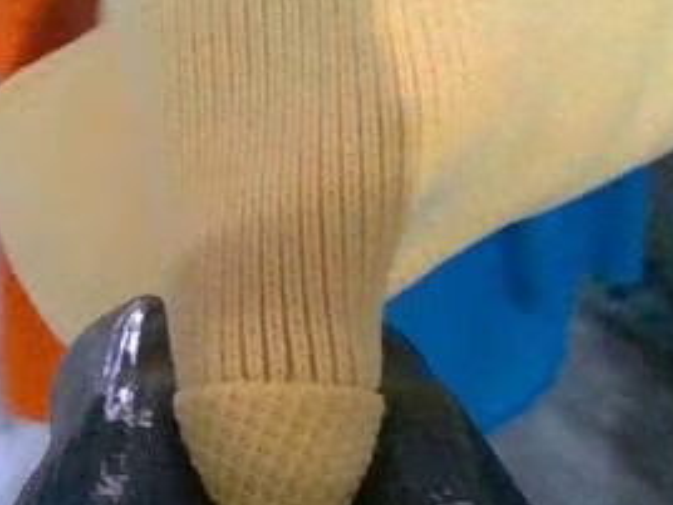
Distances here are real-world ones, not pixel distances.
Query: Could you work out the distance between pixel [583, 440] and pixel [513, 169]? Roughly is fine. Write numbers in words.
Result: one thousand fifty-five millimetres
Query: Could you work out the distance between pixel [207, 388] and pixel [214, 300]? Roughly is fine. Write numbers in words.
Result: six millimetres
Query: Could you work out the distance between pixel [237, 199] and pixel [588, 456]? Roughly is fine. Write numbers in words.
Result: one thousand seventy-four millimetres
